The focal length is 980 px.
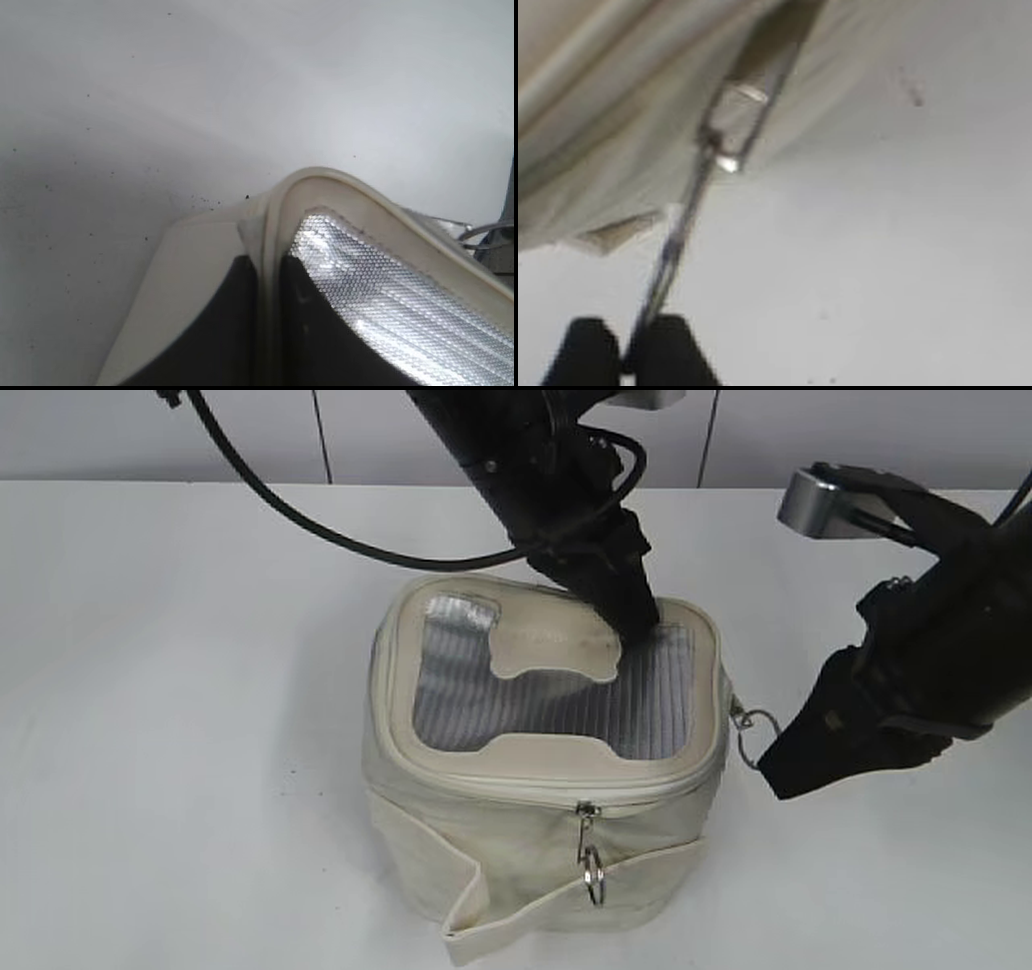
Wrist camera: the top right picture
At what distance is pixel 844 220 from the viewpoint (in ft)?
0.77

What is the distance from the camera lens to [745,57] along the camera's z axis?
0.12 m

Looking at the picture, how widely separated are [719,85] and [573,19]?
0.106ft

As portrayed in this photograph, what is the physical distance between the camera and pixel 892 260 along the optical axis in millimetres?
233

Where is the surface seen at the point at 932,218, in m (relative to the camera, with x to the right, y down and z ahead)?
(0.035, 0.006, 0.229)

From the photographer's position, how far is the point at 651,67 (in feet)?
0.35

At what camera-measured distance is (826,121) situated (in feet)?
0.77

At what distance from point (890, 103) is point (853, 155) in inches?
0.57

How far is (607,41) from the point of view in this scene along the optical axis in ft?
0.33

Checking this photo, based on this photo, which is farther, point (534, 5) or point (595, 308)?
point (595, 308)

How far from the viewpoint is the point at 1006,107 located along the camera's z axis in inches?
8.76

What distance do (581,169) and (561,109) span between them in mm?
13

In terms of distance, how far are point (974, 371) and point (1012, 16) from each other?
0.08 metres

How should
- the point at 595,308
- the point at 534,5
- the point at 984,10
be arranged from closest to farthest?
the point at 534,5 → the point at 984,10 → the point at 595,308

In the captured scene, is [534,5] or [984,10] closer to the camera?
[534,5]

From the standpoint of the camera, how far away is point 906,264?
9.13 inches

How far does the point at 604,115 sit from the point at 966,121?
130mm

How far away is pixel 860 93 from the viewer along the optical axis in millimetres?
231

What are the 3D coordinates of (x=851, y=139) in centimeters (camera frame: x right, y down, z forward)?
(1.8, -1.2, 23.3)

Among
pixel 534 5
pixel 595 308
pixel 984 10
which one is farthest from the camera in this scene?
pixel 595 308

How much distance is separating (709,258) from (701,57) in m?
0.14

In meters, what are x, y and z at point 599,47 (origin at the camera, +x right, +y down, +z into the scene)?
(-0.018, -0.015, 0.100)
